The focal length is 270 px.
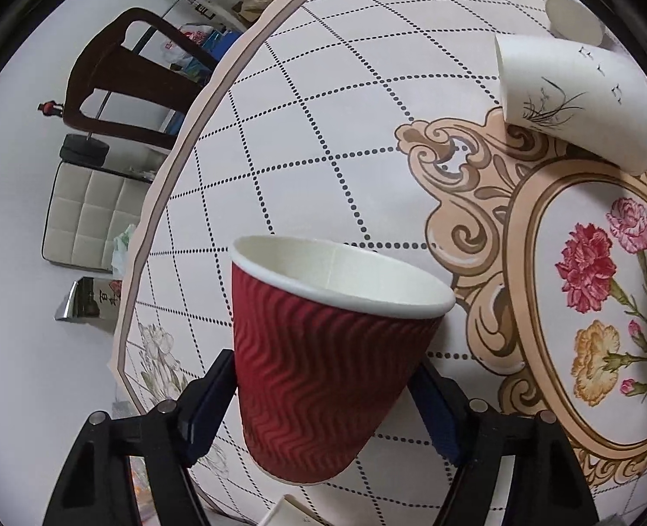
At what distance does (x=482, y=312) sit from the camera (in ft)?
0.38

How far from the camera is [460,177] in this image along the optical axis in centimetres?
12.5

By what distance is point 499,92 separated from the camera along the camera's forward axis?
0.11 meters

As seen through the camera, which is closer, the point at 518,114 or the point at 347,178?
the point at 518,114

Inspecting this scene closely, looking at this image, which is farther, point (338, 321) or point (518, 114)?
point (518, 114)

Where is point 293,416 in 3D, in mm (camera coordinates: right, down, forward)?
(-10, 51, 77)

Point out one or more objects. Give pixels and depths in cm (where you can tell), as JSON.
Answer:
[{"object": "dark chair", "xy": [120, 85]}, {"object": "round table", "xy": [302, 159], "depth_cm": 16.9}, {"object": "red ribbed paper cup", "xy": [320, 368], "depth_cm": 6.8}]

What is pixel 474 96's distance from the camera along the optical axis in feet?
0.40

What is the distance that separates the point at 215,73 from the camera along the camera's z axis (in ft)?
0.75

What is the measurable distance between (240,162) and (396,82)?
0.435 feet

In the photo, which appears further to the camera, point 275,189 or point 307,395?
point 275,189

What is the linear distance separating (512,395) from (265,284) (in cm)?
13.8

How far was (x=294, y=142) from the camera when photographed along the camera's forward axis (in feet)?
0.57

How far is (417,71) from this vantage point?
0.14m

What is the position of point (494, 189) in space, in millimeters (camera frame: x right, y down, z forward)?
(91, -41, 116)

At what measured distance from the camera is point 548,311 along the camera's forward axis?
0.10 meters

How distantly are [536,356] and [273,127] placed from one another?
22.9cm

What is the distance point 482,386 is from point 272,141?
0.21m
